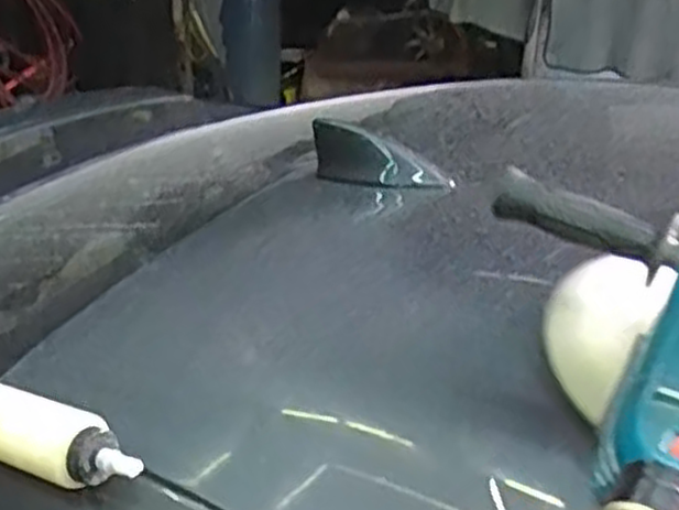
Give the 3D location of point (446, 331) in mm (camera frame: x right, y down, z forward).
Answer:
(88, 63, 708)

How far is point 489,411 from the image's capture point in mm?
628

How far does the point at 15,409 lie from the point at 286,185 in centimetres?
51.1

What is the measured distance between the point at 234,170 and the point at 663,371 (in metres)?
0.811

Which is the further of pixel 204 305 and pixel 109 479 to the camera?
pixel 204 305

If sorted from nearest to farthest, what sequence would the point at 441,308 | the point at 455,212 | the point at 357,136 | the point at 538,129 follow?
the point at 441,308, the point at 455,212, the point at 357,136, the point at 538,129

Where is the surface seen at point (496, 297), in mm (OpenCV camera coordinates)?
(134, 37, 736)

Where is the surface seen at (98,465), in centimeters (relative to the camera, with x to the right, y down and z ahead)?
(-16.7, 14.6, 57.4)

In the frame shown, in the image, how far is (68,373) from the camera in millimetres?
721

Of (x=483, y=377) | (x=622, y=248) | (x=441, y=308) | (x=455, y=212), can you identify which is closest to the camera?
(x=622, y=248)

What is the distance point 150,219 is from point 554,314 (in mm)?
566

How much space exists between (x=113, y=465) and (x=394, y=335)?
0.258 m

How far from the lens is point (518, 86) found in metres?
1.340

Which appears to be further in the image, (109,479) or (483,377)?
(483,377)

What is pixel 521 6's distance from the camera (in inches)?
108.32

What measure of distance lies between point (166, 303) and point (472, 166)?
41.0 centimetres

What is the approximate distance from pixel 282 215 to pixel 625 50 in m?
1.927

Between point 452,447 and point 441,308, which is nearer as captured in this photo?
point 452,447

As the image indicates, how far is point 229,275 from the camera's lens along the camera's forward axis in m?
0.828

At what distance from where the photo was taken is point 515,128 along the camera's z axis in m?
1.129

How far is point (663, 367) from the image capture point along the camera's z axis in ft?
1.422

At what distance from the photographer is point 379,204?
0.939 m

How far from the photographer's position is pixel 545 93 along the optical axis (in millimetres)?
1278
